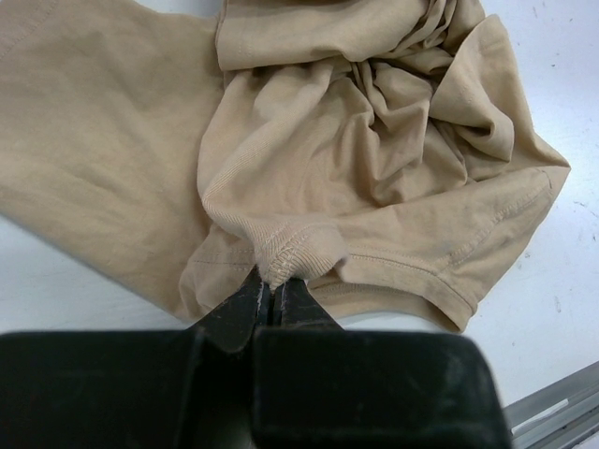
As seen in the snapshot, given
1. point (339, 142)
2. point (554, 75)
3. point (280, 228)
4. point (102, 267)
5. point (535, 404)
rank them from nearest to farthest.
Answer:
point (280, 228)
point (102, 267)
point (339, 142)
point (535, 404)
point (554, 75)

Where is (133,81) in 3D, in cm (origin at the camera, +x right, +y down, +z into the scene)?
(-10.3, -9.5, 23.7)

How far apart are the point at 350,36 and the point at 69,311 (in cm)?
23.4

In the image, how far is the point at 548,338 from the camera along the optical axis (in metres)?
0.31

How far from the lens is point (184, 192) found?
232 millimetres

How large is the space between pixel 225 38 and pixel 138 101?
70mm

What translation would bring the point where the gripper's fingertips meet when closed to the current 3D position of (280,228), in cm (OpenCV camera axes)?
(0.1, -1.7, -2.0)

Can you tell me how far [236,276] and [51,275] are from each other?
10.6 centimetres

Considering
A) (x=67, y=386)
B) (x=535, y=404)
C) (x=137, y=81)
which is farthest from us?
(x=535, y=404)

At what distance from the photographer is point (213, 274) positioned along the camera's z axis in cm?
18.6

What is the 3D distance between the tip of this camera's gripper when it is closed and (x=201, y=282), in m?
0.06

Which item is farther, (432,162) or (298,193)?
(432,162)

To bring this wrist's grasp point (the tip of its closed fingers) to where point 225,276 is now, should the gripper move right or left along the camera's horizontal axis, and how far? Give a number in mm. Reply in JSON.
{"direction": "left", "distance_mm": 27}

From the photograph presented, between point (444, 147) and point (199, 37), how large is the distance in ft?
0.64

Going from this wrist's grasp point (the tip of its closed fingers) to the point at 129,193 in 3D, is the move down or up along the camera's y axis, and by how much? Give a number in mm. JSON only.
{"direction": "up", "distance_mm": 38}

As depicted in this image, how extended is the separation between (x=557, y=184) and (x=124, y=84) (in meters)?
0.32

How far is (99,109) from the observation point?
22.5 centimetres

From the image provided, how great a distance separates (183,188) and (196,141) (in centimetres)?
3.4

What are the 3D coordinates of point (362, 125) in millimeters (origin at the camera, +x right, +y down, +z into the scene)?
(50, -73, 264)

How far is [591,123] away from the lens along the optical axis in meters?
0.41

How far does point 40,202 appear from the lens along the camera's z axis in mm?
202

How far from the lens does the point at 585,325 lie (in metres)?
0.33

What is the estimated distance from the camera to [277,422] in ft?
0.10

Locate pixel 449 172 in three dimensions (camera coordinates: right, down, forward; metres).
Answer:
(0.118, -0.042, 0.274)

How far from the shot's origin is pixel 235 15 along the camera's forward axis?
0.24m

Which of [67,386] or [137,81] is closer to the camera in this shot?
[67,386]

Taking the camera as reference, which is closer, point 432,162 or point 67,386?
point 67,386
